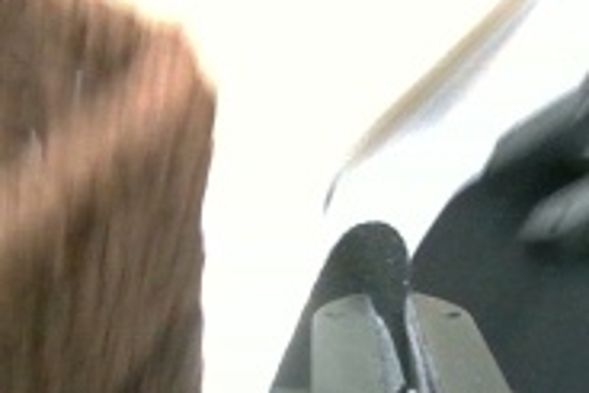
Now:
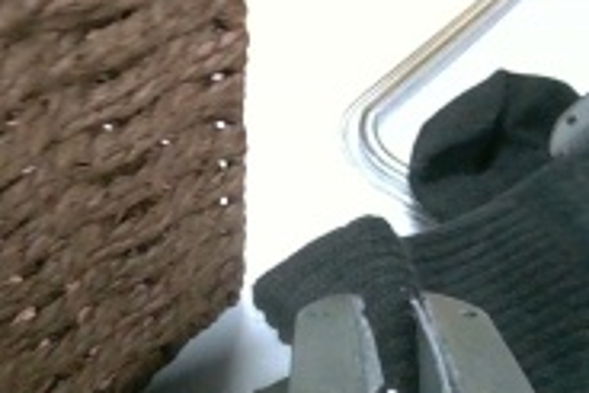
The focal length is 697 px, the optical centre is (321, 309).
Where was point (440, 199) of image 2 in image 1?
hidden
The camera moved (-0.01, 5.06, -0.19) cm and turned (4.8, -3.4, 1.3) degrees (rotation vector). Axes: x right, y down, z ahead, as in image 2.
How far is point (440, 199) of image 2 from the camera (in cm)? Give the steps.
Match in image 1: hidden, so can't triangulate
Depth ≈ 21.1 cm
